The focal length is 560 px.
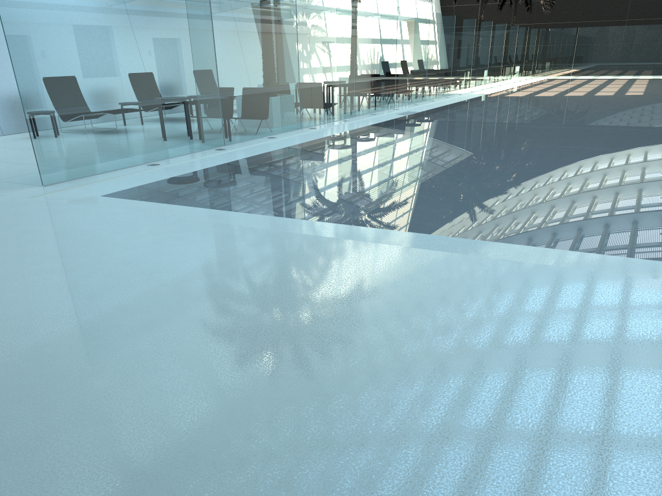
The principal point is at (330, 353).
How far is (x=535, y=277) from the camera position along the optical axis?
4.08 meters

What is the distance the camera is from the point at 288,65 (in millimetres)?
11755

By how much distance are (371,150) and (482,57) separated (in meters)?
18.2

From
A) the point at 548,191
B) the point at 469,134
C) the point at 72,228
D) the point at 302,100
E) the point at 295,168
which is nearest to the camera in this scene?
the point at 72,228

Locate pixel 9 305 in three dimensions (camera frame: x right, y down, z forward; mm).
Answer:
(-2174, -322, 3810)

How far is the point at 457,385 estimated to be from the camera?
9.11 feet

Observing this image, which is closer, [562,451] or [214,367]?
[562,451]

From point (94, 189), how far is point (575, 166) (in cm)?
668

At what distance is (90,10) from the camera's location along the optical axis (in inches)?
295

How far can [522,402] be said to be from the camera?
2626mm

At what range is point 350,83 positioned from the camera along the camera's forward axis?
1431cm

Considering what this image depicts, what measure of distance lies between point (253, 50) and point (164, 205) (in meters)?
5.81

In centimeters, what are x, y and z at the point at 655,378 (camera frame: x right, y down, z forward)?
(161, 13, 279)

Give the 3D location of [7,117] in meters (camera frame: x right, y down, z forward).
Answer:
(-7.35, -5.34, 12.80)

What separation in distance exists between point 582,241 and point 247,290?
3.02 meters

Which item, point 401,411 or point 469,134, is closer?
point 401,411

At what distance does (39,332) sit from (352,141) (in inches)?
352

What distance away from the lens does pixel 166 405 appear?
2663 mm

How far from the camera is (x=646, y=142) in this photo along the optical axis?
1014cm

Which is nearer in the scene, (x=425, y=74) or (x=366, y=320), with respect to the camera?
(x=366, y=320)

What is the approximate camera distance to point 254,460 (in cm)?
229

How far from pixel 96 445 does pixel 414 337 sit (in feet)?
5.84

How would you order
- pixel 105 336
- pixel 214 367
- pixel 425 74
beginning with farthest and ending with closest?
pixel 425 74 → pixel 105 336 → pixel 214 367
